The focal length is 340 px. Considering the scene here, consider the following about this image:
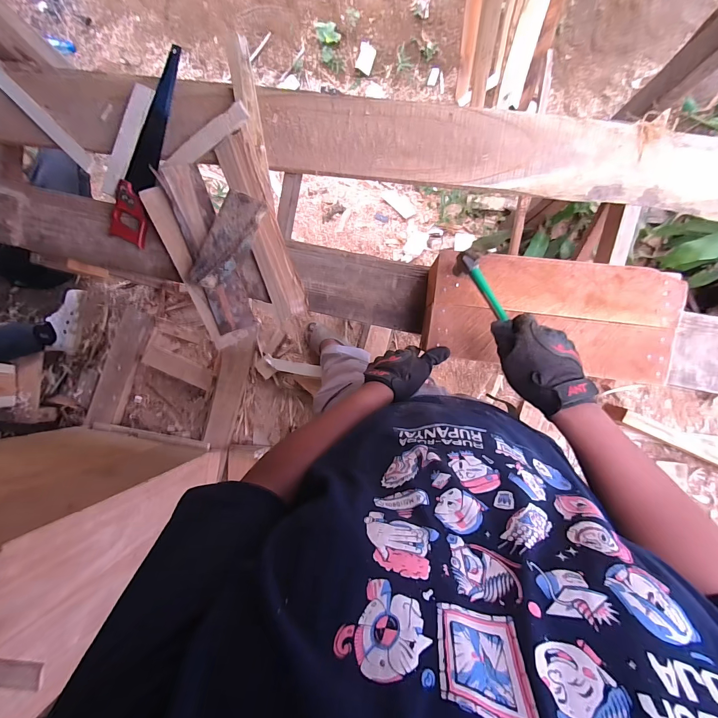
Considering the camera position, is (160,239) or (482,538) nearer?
(482,538)

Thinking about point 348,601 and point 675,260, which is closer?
point 348,601

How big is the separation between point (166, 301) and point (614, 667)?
5.520ft

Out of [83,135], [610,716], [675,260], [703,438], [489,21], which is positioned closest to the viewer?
[610,716]

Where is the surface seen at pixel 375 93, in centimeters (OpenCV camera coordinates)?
(10.2, -159.8, 205.6)

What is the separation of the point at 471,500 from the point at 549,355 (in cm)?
24.1

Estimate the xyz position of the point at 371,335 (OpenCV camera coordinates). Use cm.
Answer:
(5.2, -9.3, 136.0)

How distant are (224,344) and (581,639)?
77.6 cm

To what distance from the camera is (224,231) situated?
74.8 centimetres

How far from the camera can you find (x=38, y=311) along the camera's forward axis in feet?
5.23

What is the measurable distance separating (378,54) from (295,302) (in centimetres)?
206.4

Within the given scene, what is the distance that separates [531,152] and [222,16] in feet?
7.28

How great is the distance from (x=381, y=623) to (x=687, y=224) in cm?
169.7

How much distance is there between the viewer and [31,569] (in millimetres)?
689

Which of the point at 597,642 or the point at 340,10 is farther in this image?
the point at 340,10

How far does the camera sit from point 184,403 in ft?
4.91

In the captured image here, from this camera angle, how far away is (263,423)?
147.3 cm

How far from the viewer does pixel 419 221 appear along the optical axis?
1.76m

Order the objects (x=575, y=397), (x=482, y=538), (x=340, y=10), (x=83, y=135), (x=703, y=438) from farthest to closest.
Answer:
(x=340, y=10) → (x=703, y=438) → (x=83, y=135) → (x=575, y=397) → (x=482, y=538)

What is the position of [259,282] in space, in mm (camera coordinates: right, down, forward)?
(-234, -181, 807)

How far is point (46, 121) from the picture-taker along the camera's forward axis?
32.65 inches

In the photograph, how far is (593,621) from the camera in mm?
190

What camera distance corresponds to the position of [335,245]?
1536 mm
